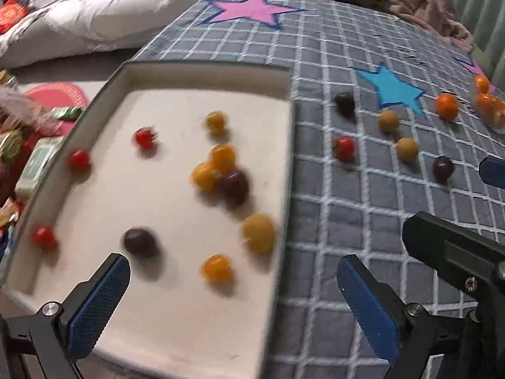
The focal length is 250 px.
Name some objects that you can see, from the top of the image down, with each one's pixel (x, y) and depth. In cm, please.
1. tan round fruit: [388, 120]; 22.9 cm
2. red cherry tomato: [144, 137]; 22.7 cm
3. red cherry tomato: [344, 147]; 21.4 cm
4. tan round fruit: [407, 149]; 21.0 cm
5. red cherry tomato: [79, 161]; 21.3 cm
6. tan round fruit: [258, 229]; 16.7 cm
7. red cherry tomato: [44, 237]; 16.7 cm
8. orange cherry tomato: [217, 269]; 15.9 cm

